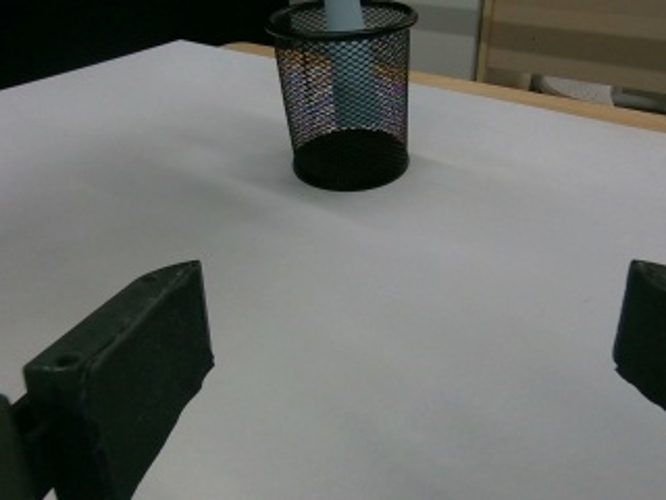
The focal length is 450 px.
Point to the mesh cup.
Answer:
[346,98]

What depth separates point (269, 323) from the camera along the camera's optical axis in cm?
21.1

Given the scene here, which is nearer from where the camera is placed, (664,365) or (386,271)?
(664,365)

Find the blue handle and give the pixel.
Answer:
(344, 17)

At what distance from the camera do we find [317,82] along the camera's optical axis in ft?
0.846

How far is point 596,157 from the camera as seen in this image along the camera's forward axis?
30.9 centimetres

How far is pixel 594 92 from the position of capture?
5.594 ft

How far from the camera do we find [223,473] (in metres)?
0.158

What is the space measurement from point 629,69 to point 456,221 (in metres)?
1.286

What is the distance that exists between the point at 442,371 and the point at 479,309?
4.1 cm

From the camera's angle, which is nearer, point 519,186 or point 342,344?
point 342,344

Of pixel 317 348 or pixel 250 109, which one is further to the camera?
pixel 250 109

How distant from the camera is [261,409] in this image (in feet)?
0.579

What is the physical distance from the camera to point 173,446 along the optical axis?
0.168m

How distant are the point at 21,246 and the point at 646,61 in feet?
4.735

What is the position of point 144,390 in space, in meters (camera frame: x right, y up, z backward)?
(-0.028, -0.021, -0.070)

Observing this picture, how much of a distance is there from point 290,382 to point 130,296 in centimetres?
12.0

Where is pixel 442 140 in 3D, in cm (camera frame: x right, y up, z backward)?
(8.6, 8.5, -34.7)

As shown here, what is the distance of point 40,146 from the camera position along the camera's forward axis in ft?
1.275
